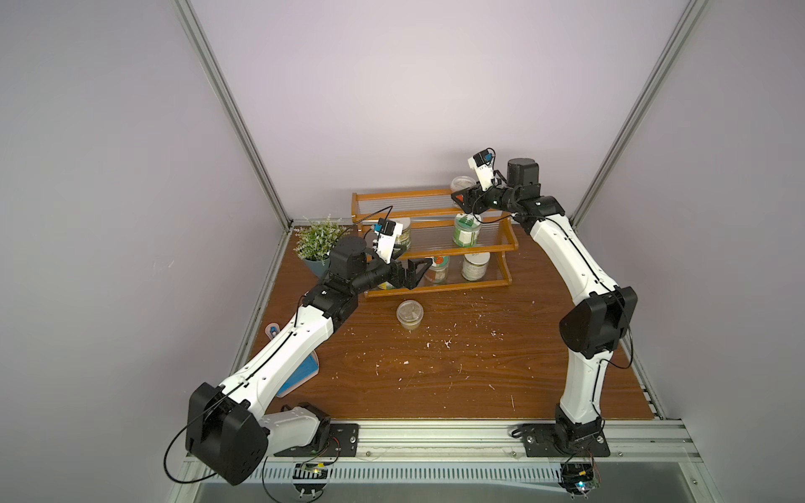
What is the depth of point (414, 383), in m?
0.84
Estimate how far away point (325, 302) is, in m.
0.56
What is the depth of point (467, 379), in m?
0.85
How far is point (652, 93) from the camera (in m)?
0.85
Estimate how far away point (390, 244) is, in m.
0.65
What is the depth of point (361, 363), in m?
0.88
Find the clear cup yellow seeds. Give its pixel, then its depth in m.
(410, 312), 0.908 m
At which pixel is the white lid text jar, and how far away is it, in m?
(474, 264), 0.977 m
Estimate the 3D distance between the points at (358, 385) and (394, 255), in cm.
38.5
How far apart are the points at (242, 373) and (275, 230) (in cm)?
89.8
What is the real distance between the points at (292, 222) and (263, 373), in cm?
93.7
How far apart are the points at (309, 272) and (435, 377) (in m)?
0.55
